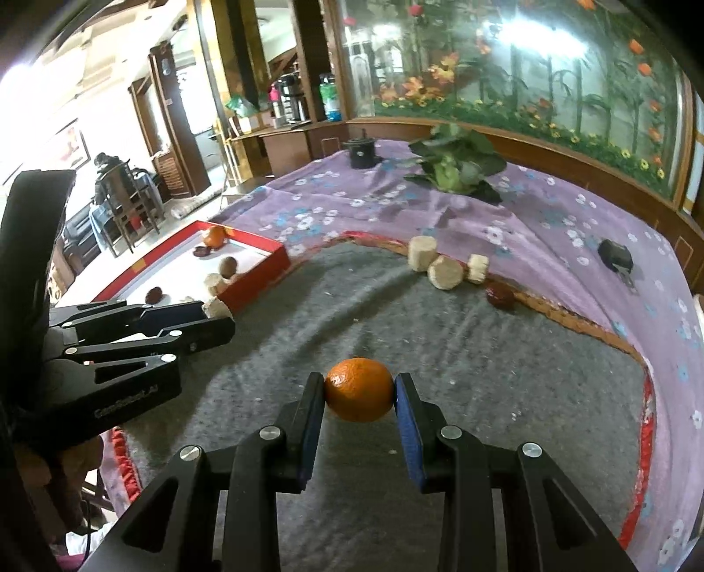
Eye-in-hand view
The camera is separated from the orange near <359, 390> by 11.1 centimeters.
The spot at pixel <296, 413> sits 9.0 centimeters from the camera.
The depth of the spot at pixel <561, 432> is 13.8 centimeters.
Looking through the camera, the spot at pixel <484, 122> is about 91.7 centimeters away.
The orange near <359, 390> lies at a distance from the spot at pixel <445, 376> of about 10.0 centimeters.
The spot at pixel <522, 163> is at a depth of 89.8 centimeters.
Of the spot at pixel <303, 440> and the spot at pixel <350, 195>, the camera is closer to the spot at pixel <303, 440>.
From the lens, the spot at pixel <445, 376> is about 18.7 centimeters away.
